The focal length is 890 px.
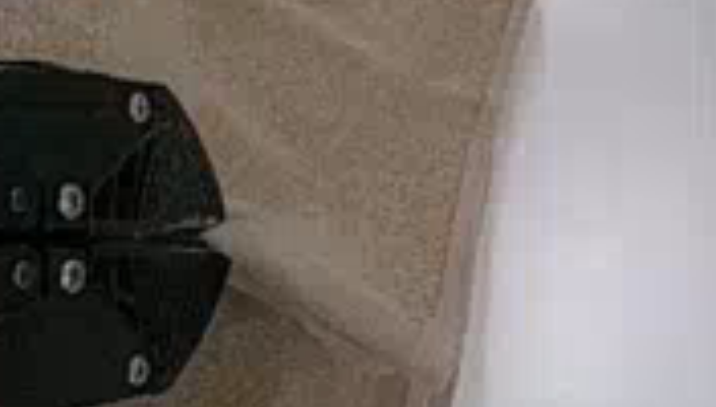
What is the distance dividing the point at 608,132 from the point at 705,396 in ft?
0.456

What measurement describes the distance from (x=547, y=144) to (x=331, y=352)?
16.6 cm

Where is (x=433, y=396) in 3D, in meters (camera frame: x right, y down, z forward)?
(0.026, 0.065, 0.295)

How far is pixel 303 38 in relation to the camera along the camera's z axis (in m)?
0.355

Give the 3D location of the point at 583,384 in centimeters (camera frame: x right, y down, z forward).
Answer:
(9.0, 7.2, 34.1)

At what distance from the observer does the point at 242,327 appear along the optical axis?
0.942 feet

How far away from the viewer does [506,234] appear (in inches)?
14.47

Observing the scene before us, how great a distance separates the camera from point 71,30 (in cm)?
31.3

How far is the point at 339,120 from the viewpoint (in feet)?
1.117

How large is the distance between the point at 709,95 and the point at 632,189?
10.9cm

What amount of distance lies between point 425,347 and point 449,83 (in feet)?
0.395

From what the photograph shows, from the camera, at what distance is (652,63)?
473 millimetres

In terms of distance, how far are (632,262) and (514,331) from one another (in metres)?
0.081

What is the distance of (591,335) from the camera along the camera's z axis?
1.169 ft

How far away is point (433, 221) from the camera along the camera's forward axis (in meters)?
0.326

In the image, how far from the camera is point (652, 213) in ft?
1.341

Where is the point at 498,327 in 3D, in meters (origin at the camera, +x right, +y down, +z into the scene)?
(0.055, 0.048, 0.340)
